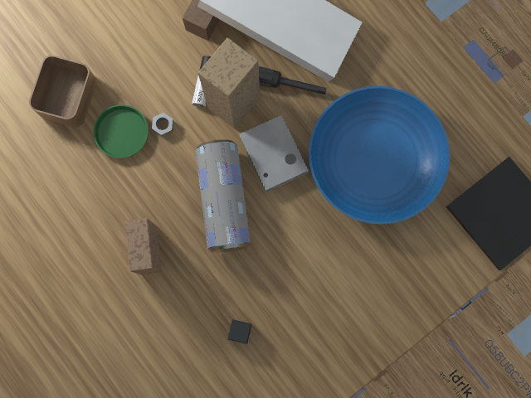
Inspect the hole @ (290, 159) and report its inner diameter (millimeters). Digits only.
14

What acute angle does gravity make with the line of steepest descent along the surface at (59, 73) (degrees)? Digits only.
90

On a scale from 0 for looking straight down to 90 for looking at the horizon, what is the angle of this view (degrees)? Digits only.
9

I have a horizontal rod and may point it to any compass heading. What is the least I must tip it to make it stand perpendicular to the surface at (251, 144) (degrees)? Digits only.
90

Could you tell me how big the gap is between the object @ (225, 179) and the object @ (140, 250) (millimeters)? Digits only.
62

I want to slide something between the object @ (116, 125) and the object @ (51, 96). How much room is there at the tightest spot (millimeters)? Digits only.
18

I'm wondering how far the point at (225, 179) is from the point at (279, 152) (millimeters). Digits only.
85

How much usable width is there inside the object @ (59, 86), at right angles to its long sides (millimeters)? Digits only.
58

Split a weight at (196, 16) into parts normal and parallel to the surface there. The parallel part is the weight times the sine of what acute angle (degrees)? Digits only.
0

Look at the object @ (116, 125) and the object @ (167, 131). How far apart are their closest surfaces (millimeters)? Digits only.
5

